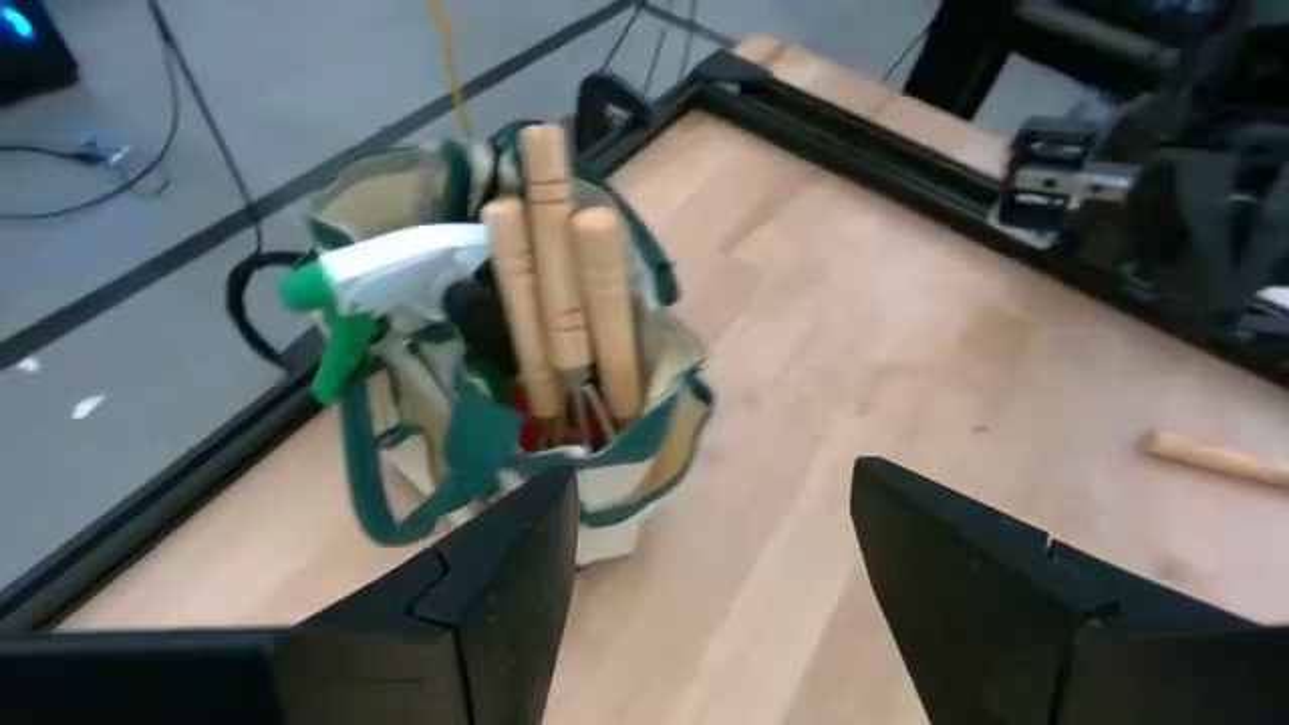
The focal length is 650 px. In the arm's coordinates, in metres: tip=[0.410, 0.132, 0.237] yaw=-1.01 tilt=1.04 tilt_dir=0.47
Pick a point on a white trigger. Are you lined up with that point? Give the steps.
White trigger: at (393, 272)
Spot straight below the gripper: below the picture
Error right in the picture ≈ -0.093 m
Error up in the picture ≈ 0.125 m
Picture right, in the arm's axes = (cos(yaw), sin(yaw)) = (cos(-1.01), sin(-1.01)) = (0.532, -0.847)
Picture up, in the arm's axes = (-sin(yaw), cos(yaw)) = (0.847, 0.532)
Move = error right × picture right + error up × picture up = -0.093 × (0.532, -0.847) + 0.125 × (0.847, 0.532) = (0.056, 0.145) m
New position = tip + move = (0.410, 0.132) + (0.056, 0.145) = (0.466, 0.277) m
Distance to move = √(0.056² + 0.145²) = 0.155 m
Lined up (within 0.02 m)? 0.155 ≥ 0.02, so no
